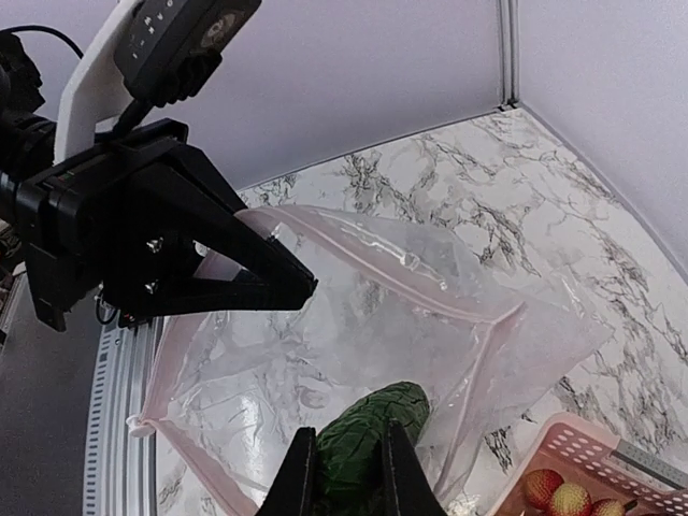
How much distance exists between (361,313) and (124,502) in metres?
0.390

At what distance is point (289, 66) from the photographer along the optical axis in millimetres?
587

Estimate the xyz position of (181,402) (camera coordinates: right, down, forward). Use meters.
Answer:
(-0.193, 0.185, 0.412)

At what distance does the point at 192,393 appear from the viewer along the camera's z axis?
1.371ft

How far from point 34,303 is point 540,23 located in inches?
29.20

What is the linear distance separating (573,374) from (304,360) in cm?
29.9

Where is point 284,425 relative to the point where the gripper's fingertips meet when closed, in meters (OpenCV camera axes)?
(-0.056, 0.132, 0.275)

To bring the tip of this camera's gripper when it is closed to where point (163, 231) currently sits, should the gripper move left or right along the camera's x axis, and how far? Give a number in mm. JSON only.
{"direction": "left", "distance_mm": 63}

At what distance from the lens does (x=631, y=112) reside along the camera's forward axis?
0.373 m

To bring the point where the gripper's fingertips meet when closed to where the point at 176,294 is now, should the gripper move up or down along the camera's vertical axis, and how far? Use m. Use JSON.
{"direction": "up", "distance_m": 0.036}

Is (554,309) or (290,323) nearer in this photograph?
(554,309)

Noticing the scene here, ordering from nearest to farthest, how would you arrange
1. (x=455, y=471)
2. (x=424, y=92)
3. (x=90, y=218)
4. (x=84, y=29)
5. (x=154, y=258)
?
1. (x=90, y=218)
2. (x=154, y=258)
3. (x=455, y=471)
4. (x=84, y=29)
5. (x=424, y=92)

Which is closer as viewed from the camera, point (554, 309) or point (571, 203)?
point (554, 309)

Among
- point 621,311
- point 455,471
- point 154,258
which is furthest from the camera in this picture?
point 621,311

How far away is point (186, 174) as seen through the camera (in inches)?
5.33

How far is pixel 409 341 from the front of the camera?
1.293 feet

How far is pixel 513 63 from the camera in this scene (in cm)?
62.1

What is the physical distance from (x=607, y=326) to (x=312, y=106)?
59.2 cm

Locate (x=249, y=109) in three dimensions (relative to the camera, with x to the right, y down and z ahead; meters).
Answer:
(-0.156, -0.267, 0.629)

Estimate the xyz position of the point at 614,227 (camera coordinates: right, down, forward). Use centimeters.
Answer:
(38.2, -3.8, 40.6)

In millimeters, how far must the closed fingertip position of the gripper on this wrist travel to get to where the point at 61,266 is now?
106

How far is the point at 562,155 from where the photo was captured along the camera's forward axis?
0.515 metres

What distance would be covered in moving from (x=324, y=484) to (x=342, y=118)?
68.8 centimetres

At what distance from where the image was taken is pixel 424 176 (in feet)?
1.843

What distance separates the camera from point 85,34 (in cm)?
44.6

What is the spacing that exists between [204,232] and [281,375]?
319 mm

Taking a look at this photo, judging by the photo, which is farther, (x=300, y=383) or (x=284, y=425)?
(x=300, y=383)
